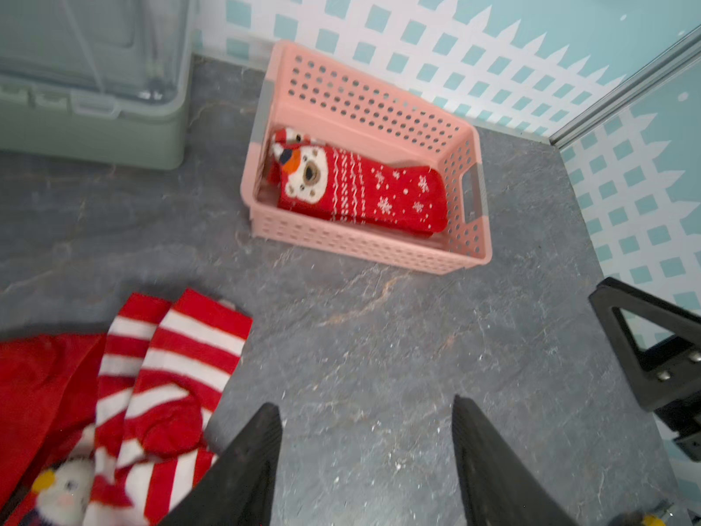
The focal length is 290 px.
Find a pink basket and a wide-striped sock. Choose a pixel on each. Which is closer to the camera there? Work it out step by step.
Pink basket: pixel (323, 99), depth ≈ 40.0 cm
Wide-striped sock: pixel (192, 358), depth ≈ 26.5 cm
Depths: 26.5 < 40.0
Closer to the camera: wide-striped sock
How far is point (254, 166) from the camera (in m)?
0.28
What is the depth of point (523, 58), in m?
0.52
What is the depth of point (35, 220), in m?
0.27
